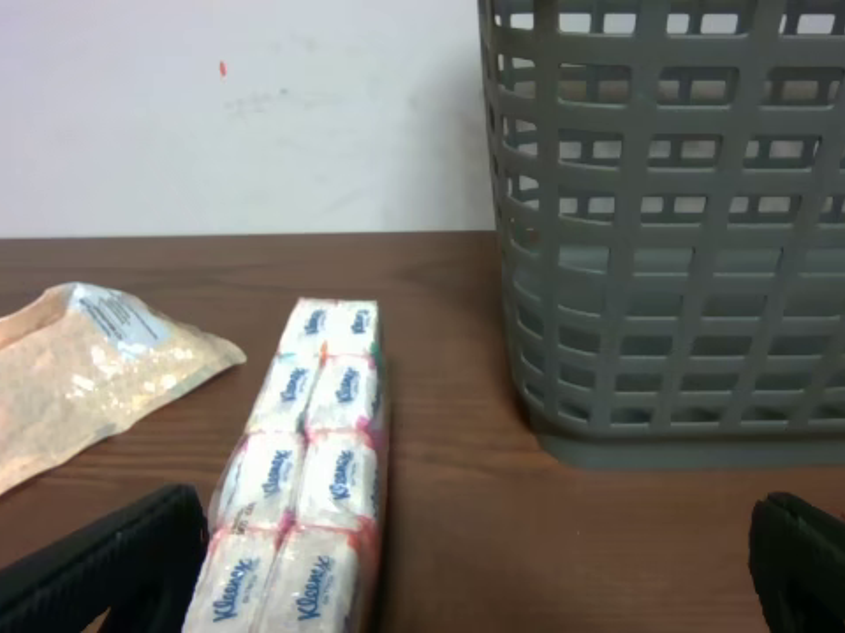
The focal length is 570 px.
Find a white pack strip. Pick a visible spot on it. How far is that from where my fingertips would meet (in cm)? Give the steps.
Where the fingertips would meet: pixel (470, 520), depth ≈ 9.5 cm
White pack strip: pixel (315, 577), depth ≈ 19.7 cm
Forward = object depth - fingertip depth = 19.7 - 9.5 = 10.2 cm
Right of the fingertips ≈ -5.5 cm
Down from the fingertips ≈ 5.6 cm
Total distance = √(forward² + right² + down²) = √(10.2² + (-5.5)² + 5.6²) = 12.9 cm
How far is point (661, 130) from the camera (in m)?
0.20
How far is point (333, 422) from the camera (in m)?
0.26
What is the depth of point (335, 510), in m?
0.23
